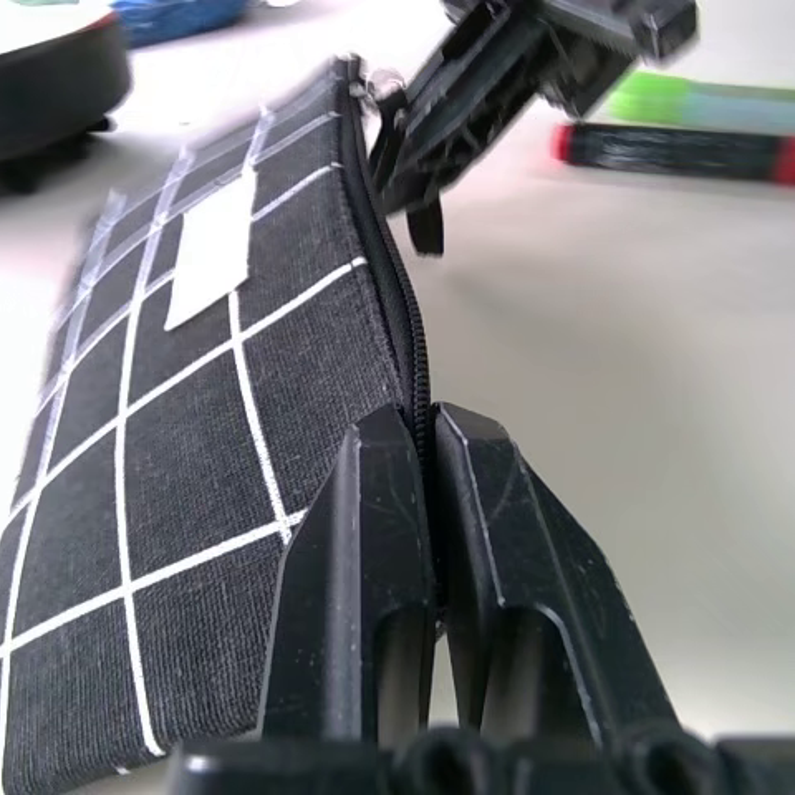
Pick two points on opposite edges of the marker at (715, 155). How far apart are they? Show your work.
Physical size ≈ 1.7 cm
Opposite edges: (714, 176), (717, 133)
Size in the image = √((717 − 714)² + (176 − 133)²) = 43 px
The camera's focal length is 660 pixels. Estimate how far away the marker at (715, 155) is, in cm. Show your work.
Depth = focal length × physical size / size in the image = 660 × 1.7 / 43 = 26.1 cm
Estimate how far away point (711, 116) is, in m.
0.294
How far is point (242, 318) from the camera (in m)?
0.152
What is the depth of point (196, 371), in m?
0.152
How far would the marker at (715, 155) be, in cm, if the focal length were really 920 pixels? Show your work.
Depth = focal length × physical size / size in the image = 920 × 1.7 / 43 = 36.4 cm
